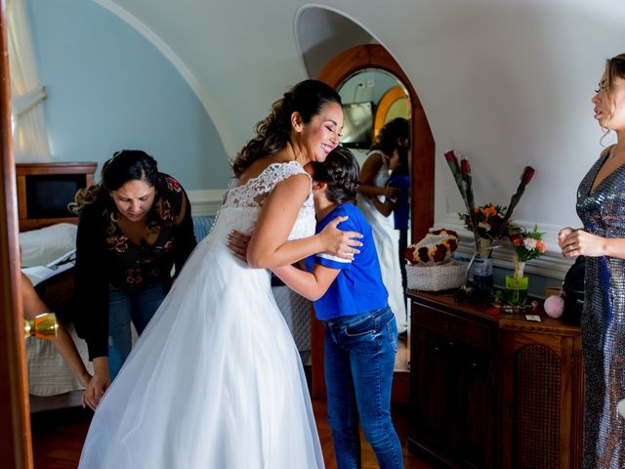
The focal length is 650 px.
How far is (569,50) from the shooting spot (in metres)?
2.19

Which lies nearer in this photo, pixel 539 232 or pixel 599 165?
pixel 599 165

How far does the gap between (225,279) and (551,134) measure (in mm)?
1398

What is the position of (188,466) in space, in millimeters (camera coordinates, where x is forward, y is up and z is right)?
(1624, -580, -309)

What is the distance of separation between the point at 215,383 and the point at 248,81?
295 centimetres

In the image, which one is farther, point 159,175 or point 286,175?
point 159,175

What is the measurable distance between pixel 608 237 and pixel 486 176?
1036 mm

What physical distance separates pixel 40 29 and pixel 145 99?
90 cm

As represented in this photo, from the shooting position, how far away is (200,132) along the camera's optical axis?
504 cm

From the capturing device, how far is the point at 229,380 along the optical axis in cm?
169

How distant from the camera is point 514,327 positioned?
233cm

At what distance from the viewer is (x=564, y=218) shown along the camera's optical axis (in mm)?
2555

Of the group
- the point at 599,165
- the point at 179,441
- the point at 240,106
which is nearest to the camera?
the point at 179,441

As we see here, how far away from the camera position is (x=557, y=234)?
8.47 feet

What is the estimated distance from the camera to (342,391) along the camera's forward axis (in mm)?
2201

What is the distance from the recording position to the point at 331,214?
6.87ft

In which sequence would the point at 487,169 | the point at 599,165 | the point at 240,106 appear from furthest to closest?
the point at 240,106 > the point at 487,169 > the point at 599,165

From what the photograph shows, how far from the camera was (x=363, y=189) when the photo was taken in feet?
11.2

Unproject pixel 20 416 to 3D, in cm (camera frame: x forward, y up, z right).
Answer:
(82, -23, -37)

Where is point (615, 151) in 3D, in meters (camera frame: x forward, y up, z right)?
(1.91, 0.24, 0.89)

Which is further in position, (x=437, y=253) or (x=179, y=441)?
(x=437, y=253)

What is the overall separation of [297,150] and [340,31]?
1.97 m

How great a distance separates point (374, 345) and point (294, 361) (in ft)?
1.07
